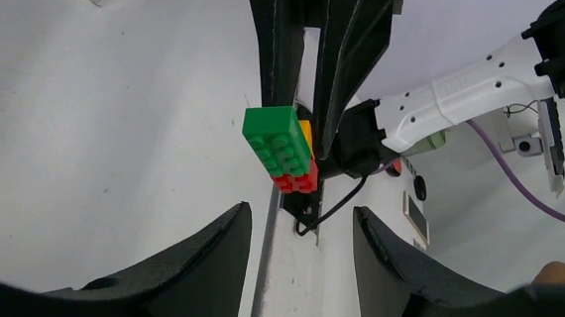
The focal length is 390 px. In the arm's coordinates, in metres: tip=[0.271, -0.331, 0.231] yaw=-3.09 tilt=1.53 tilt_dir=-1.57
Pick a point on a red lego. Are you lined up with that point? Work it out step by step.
Red lego: at (289, 183)
Where the gripper would land if it went straight down: (34, 300)
Offset right in the image ≈ -0.006 m, after correcting for the viewing angle (in raw pixels, the point is right of the landing spot)
Offset up in the image ≈ 0.010 m
Image right, in the arm's axes = (cos(yaw), sin(yaw)) = (cos(-3.09), sin(-3.09)) = (-0.999, -0.052)
Image up, in the arm's axes = (-sin(yaw), cos(yaw)) = (0.052, -0.999)
Move = offset right × image right + offset up × image up = -0.006 × (-0.999, -0.052) + 0.010 × (0.052, -0.999) = (0.007, -0.010) m
Goal = tip + move = (0.271, -0.331) + (0.007, -0.010) = (0.278, -0.341) m
Length of the move = √(0.007² + (-0.010)²) = 0.012 m
Lined up (within 0.02 m)? 0.012 < 0.02, so yes
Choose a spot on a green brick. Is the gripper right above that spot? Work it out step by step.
Green brick: at (272, 131)
Where the gripper would land if it went straight down: (34, 300)
Offset right in the image ≈ -0.038 m, after correcting for the viewing angle (in raw pixels, the point is right of the landing spot)
Offset up in the image ≈ 0.006 m
Image right, in the arm's axes = (cos(yaw), sin(yaw)) = (cos(-3.09), sin(-3.09)) = (-0.999, -0.052)
Image up, in the arm's axes = (-sin(yaw), cos(yaw)) = (0.052, -0.999)
Move = offset right × image right + offset up × image up = -0.038 × (-0.999, -0.052) + 0.006 × (0.052, -0.999) = (0.038, -0.004) m
Goal = tip + move = (0.271, -0.331) + (0.038, -0.004) = (0.309, -0.335) m
Length of the move = √(0.038² + (-0.004)²) = 0.038 m
Lined up (within 0.02 m)? 0.038 ≥ 0.02, so no
